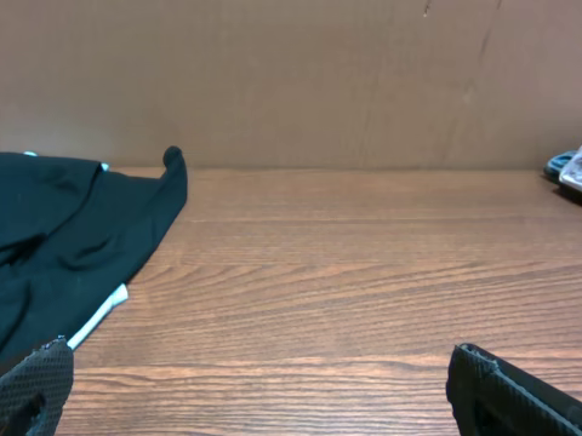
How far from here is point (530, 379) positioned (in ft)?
0.25

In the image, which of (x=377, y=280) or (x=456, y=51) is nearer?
(x=377, y=280)

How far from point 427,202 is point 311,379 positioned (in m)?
0.35

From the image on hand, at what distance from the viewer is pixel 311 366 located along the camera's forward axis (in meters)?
0.30

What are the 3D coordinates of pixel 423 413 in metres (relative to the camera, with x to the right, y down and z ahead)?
(0.091, 0.136, 0.278)

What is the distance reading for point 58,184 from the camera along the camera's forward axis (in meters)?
0.46

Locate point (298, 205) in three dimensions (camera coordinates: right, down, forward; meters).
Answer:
(0.009, -0.017, 0.528)

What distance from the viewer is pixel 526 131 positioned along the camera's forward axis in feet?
2.16

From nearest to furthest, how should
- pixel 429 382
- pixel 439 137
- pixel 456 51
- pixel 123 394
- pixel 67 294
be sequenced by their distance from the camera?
pixel 123 394, pixel 429 382, pixel 67 294, pixel 456 51, pixel 439 137

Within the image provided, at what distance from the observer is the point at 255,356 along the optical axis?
0.30 m

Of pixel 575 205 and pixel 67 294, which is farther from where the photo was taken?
pixel 575 205

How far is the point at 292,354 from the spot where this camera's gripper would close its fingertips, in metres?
0.23

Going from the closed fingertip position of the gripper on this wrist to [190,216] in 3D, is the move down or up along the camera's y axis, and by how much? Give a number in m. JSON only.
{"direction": "up", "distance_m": 0.036}

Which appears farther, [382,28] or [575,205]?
[575,205]

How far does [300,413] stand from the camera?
0.27 meters

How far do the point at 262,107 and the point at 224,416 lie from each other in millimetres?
428

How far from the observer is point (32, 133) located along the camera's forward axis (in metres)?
0.55

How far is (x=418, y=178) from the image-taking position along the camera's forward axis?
2.080ft

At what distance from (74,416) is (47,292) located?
12.0 centimetres

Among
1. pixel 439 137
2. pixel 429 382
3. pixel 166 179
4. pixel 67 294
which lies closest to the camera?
pixel 429 382

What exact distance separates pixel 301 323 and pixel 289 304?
0.03 m

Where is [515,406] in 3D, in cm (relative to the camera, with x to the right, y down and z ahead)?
(4.1, 3.5, 7.4)

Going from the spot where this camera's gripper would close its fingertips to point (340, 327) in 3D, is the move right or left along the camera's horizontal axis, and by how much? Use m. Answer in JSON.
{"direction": "right", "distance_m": 0.049}

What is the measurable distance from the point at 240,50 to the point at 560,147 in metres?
0.55

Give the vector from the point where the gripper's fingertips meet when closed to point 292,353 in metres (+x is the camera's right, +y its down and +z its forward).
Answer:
(0.009, 0.073, 0.218)

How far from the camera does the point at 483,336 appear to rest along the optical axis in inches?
13.73

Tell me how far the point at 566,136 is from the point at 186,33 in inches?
24.55
